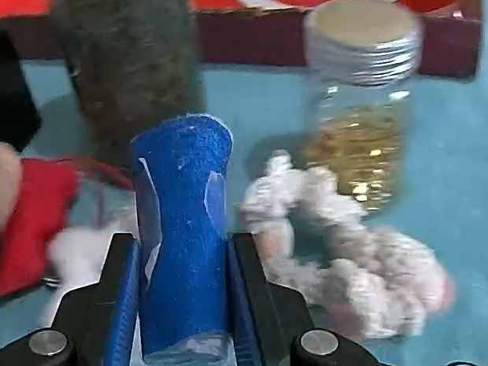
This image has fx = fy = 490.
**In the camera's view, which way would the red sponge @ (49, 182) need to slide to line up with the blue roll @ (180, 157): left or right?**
right

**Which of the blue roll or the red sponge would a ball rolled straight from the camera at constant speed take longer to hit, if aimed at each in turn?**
the red sponge

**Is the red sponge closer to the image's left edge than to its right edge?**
yes

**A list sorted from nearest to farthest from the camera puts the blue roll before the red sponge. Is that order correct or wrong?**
correct

